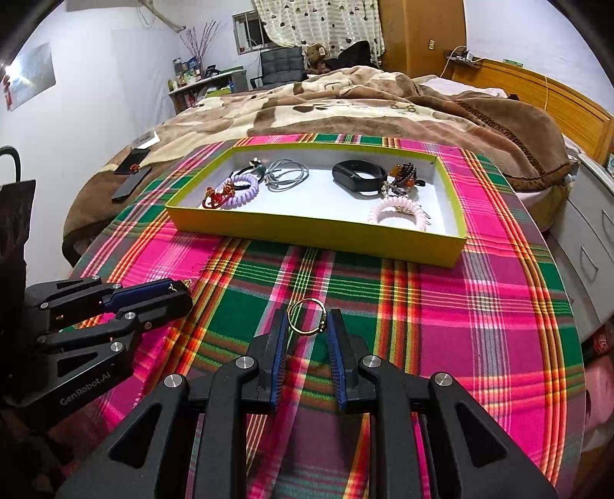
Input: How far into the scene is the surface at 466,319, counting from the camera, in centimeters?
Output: It's roughly 13 centimeters from the lens.
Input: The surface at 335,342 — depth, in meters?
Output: The surface at 335,342 sits about 0.10 meters away.
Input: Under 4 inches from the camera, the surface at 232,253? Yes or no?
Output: No
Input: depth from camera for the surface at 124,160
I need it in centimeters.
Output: It's 60 centimeters away.
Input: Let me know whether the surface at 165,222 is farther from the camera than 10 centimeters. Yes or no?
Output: Yes
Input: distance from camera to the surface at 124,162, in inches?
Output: I'd estimate 23 inches.
